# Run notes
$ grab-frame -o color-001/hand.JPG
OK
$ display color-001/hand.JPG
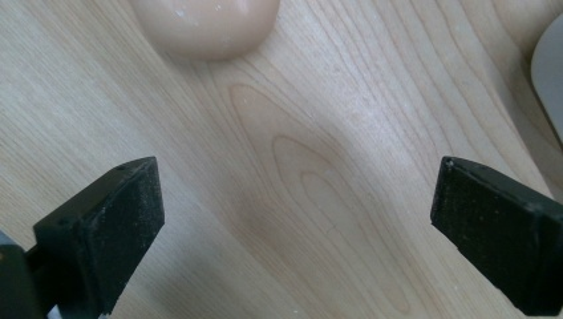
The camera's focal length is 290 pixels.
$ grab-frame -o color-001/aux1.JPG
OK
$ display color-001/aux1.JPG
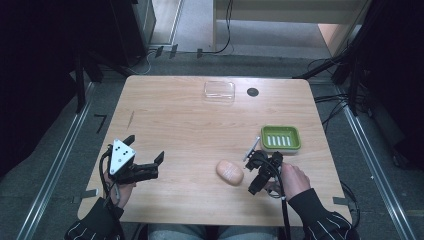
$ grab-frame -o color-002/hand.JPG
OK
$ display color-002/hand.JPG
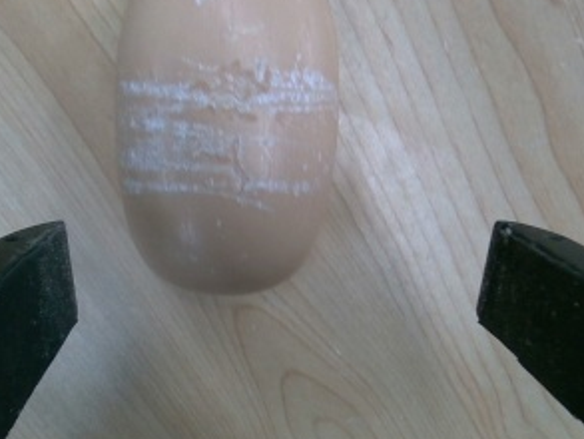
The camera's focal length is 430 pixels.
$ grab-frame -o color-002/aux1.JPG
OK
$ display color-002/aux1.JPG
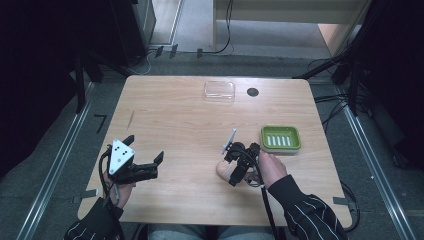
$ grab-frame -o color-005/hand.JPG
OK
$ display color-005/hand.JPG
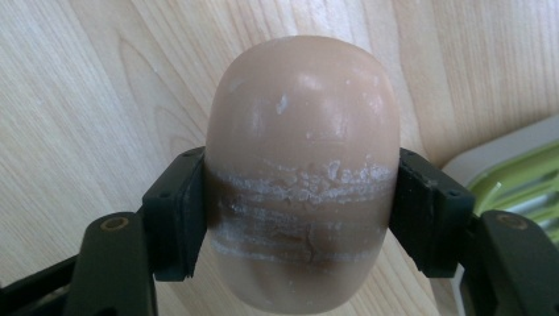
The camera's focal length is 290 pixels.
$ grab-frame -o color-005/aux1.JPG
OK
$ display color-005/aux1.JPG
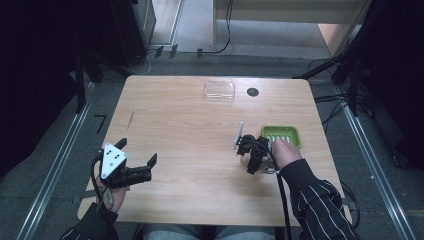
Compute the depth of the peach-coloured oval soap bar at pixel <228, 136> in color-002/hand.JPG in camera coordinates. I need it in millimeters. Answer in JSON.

{"estimate_mm": 101}

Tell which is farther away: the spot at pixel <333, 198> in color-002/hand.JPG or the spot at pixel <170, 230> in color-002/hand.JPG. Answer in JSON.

{"estimate": "spot at pixel <333, 198> in color-002/hand.JPG"}

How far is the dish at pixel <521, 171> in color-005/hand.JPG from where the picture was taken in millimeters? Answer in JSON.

{"estimate_mm": 114}

